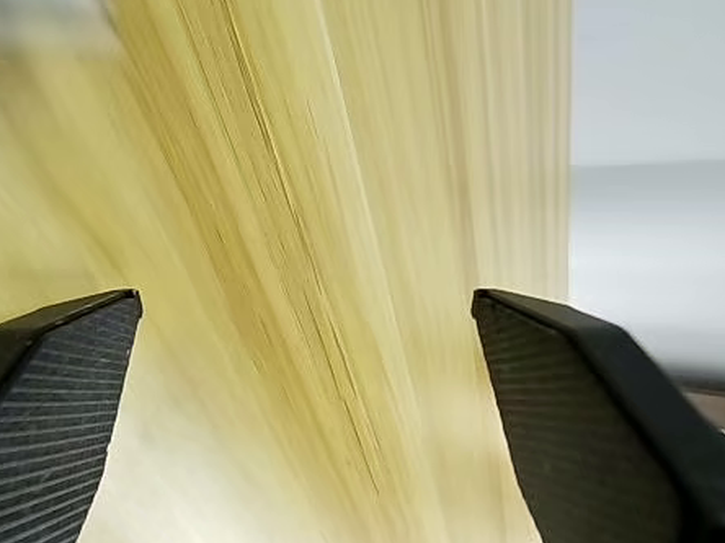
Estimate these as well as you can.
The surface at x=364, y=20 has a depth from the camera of 18.2 cm.
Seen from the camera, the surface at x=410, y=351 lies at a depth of 24.6 cm.
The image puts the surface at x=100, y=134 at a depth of 9.1 cm.
